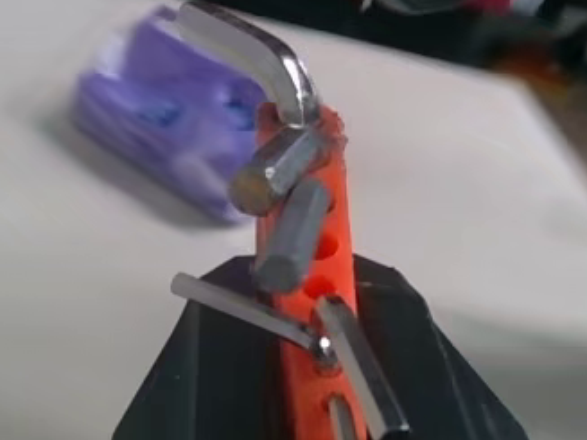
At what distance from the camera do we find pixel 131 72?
37.1cm

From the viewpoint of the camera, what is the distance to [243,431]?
2.39 inches

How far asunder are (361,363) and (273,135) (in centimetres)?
2.6

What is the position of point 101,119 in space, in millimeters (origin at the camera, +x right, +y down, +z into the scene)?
(-99, -52, 359)

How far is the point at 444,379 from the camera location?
70mm

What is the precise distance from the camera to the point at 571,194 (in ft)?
1.703

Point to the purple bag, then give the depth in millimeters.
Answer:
(169,108), 349 millimeters

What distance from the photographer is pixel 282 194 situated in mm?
68

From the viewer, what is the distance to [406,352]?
0.072m

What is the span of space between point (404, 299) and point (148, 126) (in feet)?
0.936

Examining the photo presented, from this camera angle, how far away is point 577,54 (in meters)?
0.183

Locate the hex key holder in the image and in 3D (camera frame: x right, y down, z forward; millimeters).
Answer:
(309,325), at (1, 10, 69)

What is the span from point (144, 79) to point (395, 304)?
12.36 inches

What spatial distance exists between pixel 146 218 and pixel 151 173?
0.037 m

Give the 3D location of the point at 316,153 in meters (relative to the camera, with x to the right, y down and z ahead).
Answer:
(0.002, -0.007, 0.073)

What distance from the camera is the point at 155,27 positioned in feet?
1.268
